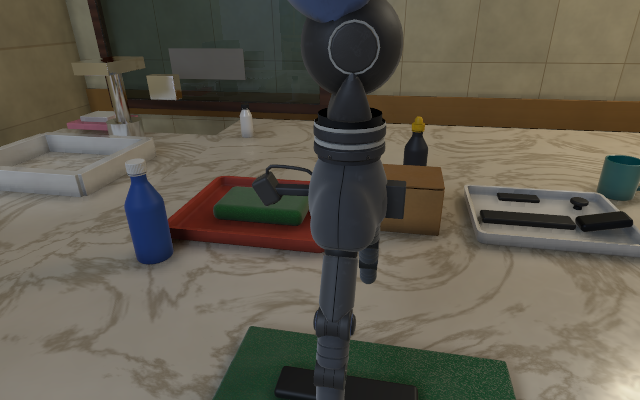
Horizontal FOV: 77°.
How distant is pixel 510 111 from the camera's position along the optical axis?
5.514 feet

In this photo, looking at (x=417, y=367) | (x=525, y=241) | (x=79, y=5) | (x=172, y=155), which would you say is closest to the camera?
(x=417, y=367)

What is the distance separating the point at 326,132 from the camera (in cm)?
31.1

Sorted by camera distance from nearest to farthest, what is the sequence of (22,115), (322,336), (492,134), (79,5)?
1. (322,336)
2. (492,134)
3. (22,115)
4. (79,5)

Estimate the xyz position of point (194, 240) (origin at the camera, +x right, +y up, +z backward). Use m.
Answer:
(-0.252, -0.081, -0.806)

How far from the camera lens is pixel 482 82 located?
5.477 ft

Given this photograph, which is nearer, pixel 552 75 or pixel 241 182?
pixel 241 182

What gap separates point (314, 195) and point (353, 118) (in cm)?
7.4

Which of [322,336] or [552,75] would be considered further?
[552,75]

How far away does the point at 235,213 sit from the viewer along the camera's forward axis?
0.854m

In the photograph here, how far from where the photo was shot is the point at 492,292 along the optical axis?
651mm

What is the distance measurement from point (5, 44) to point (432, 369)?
6.514 feet

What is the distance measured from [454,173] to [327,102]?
2.601 ft

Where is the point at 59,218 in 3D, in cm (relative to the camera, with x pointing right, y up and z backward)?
(-59.0, -4.2, -91.0)

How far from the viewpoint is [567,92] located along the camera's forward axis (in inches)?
63.85

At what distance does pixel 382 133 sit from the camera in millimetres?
317

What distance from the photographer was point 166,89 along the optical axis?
1.362 meters

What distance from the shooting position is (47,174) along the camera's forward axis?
100.3 cm

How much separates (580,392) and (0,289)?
874 millimetres

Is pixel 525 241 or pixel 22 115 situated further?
pixel 22 115

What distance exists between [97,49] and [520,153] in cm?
193.8

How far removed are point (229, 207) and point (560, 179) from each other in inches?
34.23

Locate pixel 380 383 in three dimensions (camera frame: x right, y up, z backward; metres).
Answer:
(0.069, -0.209, -0.457)
